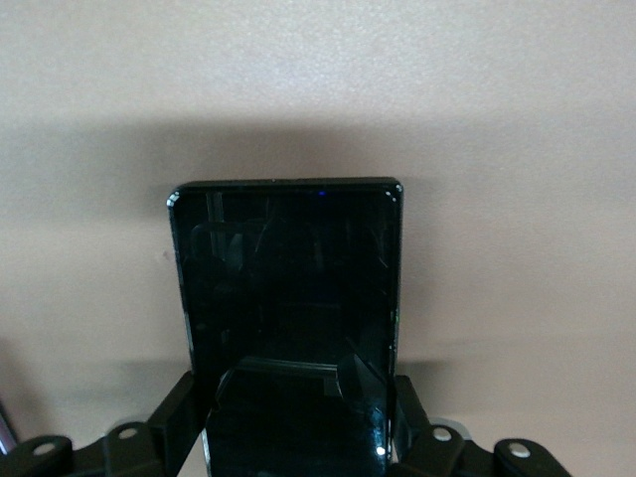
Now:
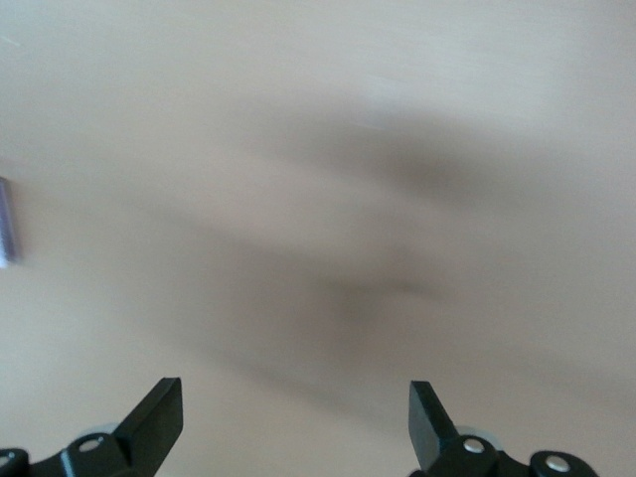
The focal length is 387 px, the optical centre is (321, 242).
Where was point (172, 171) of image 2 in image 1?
[441, 168]
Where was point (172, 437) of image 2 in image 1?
on the gripper
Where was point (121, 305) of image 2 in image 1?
out of view
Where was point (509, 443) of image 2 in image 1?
out of view
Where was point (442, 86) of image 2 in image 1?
out of view
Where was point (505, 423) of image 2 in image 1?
out of view
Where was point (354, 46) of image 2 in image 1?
out of view
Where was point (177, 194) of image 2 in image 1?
[456, 218]
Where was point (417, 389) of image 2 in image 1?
on the gripper
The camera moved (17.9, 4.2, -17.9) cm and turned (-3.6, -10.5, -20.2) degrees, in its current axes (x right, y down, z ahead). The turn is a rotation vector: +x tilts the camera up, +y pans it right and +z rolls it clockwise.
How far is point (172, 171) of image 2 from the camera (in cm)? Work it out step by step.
Same point in image 1: (441, 168)
Lens distortion: small
Corrected for the turn = (441, 168) rotated by (3.6, 10.5, 20.2) degrees = (550, 199)
Shift in x = 550 - 172 = 378 px
Pixels from centre = 550 - 321 = 229 px
Depth = (focal length · move right - pixels from centre · move ahead) / shift = (387 · 17.9 - 229 · (-17.9)) / 378 = (6927.3 - (-4099.1)) / 378 = 11026.4 / 378 = 29.2 cm
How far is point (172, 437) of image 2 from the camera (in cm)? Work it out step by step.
Same point in image 1: it moves with the camera, so can't triangulate
Estimated depth ≈ 14.2 cm
